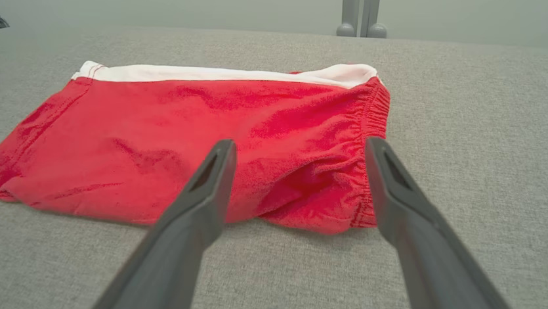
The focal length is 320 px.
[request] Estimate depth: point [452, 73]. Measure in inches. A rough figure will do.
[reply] 13 in.
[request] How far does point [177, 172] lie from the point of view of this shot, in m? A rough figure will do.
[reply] I'd say 0.21 m.
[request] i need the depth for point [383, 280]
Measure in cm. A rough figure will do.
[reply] Around 19 cm.
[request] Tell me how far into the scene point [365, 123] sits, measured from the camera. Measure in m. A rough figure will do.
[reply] That's 0.21 m.
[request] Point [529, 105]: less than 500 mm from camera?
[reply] Yes
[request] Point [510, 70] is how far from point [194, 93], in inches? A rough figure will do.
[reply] Around 13 in, point to point.
